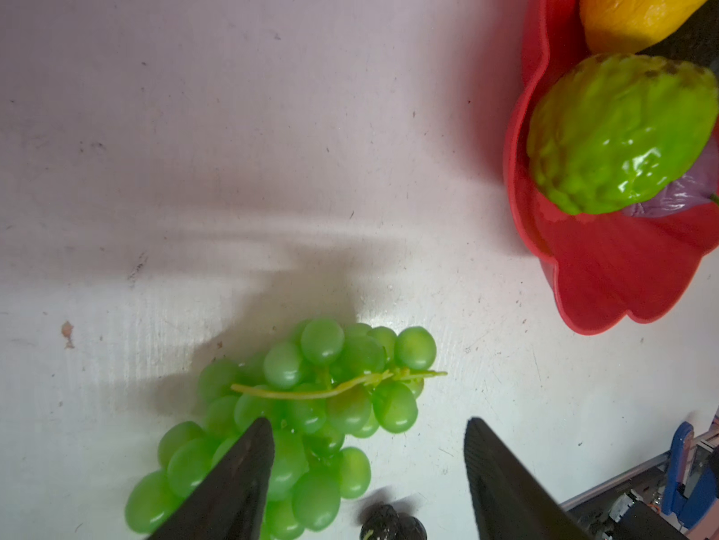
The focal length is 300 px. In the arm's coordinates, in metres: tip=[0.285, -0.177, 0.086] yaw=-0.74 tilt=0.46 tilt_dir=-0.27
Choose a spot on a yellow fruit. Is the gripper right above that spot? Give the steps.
Yellow fruit: at (624, 25)
Where the gripper would land: (343, 399)
Gap right in the image ≈ 0.166 m
Gap up in the image ≈ 0.146 m
Image right, in the arm's axes = (cos(yaw), sin(yaw)) = (cos(-0.74), sin(-0.74)) = (0.738, -0.674)
Image up, in the arm's axes = (-sin(yaw), cos(yaw)) = (0.674, 0.738)
Move = gap right × image right + gap up × image up = 0.166 × (0.738, -0.674) + 0.146 × (0.674, 0.738) = (0.221, -0.004) m
Target = tip + move = (0.285, -0.177) + (0.221, -0.004) = (0.506, -0.181) m
Length of the move = √(0.221² + (-0.004)²) = 0.221 m
Lined up (within 0.02 m)? 0.221 ≥ 0.02, so no
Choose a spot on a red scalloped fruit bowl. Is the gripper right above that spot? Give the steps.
Red scalloped fruit bowl: at (618, 263)
Where the gripper would land: (343, 399)
Gap right in the image ≈ 0.230 m
Gap up in the image ≈ 0.016 m
Image right, in the arm's axes = (cos(yaw), sin(yaw)) = (cos(-0.74), sin(-0.74)) = (0.738, -0.674)
Image up, in the arm's axes = (-sin(yaw), cos(yaw)) = (0.674, 0.738)
Move = gap right × image right + gap up × image up = 0.230 × (0.738, -0.674) + 0.016 × (0.674, 0.738) = (0.181, -0.143) m
Target = tip + move = (0.285, -0.177) + (0.181, -0.143) = (0.466, -0.320) m
Length of the move = √(0.181² + (-0.143)²) = 0.231 m
Lined up (within 0.02 m)? 0.231 ≥ 0.02, so no
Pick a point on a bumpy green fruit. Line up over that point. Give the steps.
Bumpy green fruit: at (624, 119)
Where the gripper would land: (343, 399)
Gap right in the image ≈ 0.133 m
Gap up in the image ≈ 0.097 m
Image right, in the arm's axes = (cos(yaw), sin(yaw)) = (cos(-0.74), sin(-0.74)) = (0.738, -0.674)
Image up, in the arm's axes = (-sin(yaw), cos(yaw)) = (0.674, 0.738)
Move = gap right × image right + gap up × image up = 0.133 × (0.738, -0.674) + 0.097 × (0.674, 0.738) = (0.164, -0.018) m
Target = tip + move = (0.285, -0.177) + (0.164, -0.018) = (0.449, -0.195) m
Length of the move = √(0.164² + (-0.018)²) = 0.165 m
Lined up before moving (within 0.02 m)? 0.165 ≥ 0.02, so no
